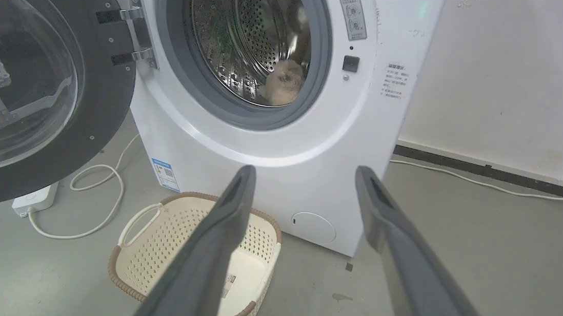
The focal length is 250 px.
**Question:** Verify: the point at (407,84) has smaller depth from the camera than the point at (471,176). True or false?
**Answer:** true

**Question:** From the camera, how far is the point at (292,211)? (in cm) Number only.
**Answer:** 59.5

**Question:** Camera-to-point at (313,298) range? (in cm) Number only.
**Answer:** 56.4

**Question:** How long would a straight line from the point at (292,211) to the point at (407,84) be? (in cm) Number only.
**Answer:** 37.7

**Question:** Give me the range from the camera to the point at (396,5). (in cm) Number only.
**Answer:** 29.3

